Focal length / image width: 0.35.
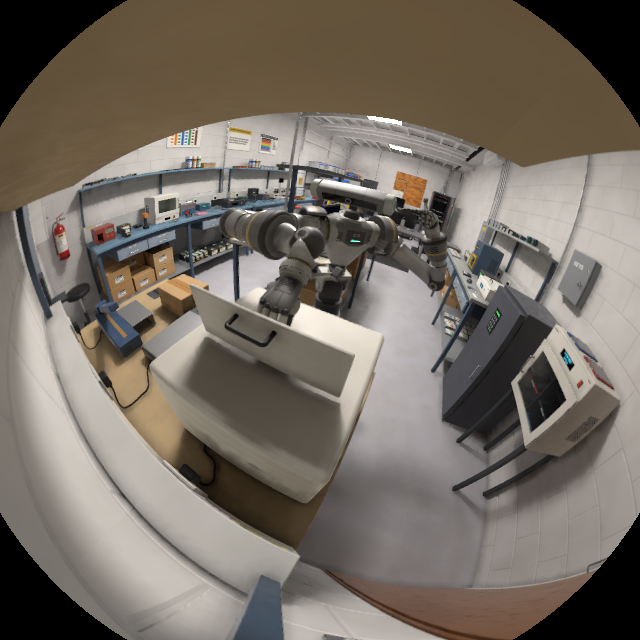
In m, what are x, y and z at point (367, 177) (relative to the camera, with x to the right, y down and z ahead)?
(1.898, -5.694, 7.626)

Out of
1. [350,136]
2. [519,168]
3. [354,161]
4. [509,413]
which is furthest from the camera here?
[354,161]

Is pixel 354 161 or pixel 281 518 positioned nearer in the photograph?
pixel 281 518

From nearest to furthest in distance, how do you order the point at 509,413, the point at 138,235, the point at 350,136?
the point at 509,413 → the point at 138,235 → the point at 350,136

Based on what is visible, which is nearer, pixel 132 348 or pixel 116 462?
pixel 116 462

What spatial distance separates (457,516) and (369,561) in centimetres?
70.0

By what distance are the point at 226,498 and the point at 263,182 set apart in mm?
5149

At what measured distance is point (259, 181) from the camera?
157.61 inches

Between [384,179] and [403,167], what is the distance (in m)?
0.933

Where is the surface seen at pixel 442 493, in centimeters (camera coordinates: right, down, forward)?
(86.3, 122.3, 108.7)

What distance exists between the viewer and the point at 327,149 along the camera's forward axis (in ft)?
18.613

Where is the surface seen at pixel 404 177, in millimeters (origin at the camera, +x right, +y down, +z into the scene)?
(3248, -5478, 7039)

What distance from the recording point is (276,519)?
35.4 centimetres

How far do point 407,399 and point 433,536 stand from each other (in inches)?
46.53

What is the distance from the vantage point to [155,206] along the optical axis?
1.860 metres

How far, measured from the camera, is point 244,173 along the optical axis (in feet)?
11.534

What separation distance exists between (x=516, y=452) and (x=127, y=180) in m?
4.312

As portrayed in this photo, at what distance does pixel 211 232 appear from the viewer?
3.500m

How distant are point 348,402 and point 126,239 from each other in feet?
8.297

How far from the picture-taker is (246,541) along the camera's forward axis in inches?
7.76

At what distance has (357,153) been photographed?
23.695 ft

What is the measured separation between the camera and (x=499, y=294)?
52.15 inches

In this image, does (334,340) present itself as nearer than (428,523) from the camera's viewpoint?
Yes
